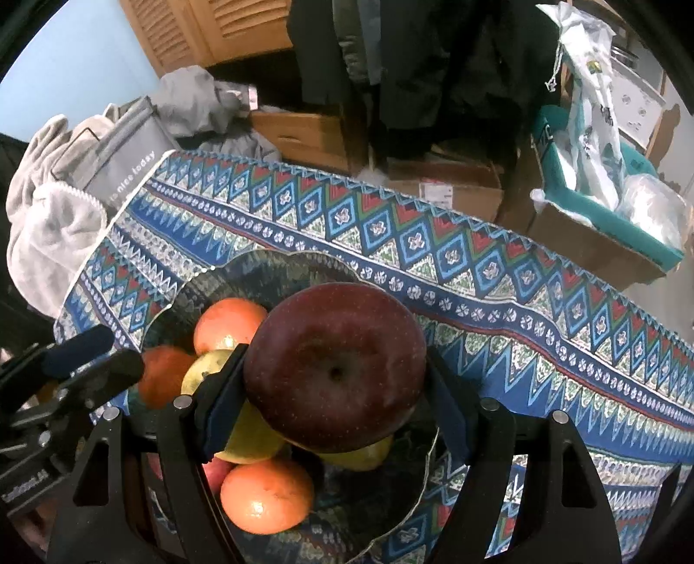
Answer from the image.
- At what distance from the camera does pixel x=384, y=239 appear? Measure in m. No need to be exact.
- Estimated at 0.23 meters.
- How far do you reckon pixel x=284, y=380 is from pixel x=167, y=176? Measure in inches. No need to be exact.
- Close to 17 inches.
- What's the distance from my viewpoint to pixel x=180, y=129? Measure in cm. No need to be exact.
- Around 54 centimeters.
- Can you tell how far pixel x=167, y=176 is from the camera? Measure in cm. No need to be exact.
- Looks like 36 centimeters.
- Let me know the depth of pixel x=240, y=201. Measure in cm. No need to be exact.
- The depth is 29 centimeters.
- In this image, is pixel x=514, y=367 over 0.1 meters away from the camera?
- Yes
